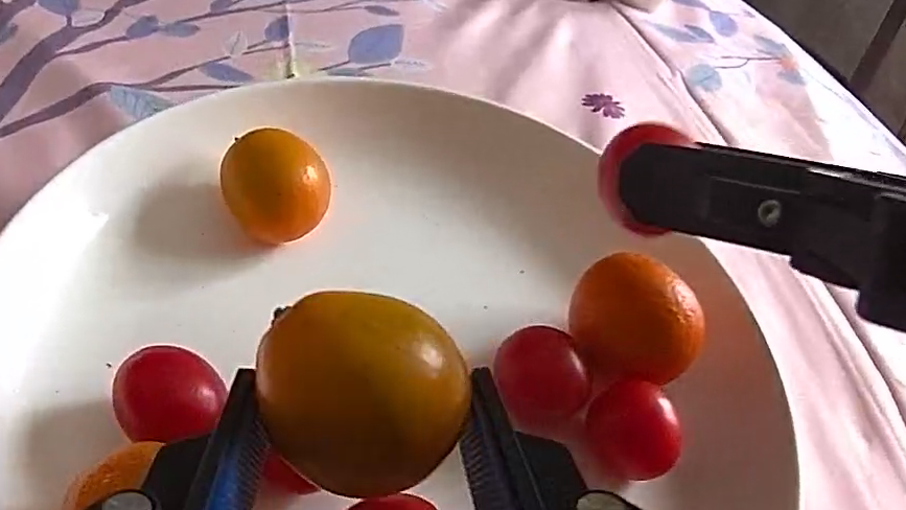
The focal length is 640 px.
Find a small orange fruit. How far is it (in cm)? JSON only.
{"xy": [274, 200], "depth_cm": 21.0}
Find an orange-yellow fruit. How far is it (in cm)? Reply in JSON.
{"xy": [362, 392], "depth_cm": 9.7}
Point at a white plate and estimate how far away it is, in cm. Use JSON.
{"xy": [37, 274], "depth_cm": 17.9}
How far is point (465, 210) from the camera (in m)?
0.248
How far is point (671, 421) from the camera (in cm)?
16.8
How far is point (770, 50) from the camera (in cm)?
43.6
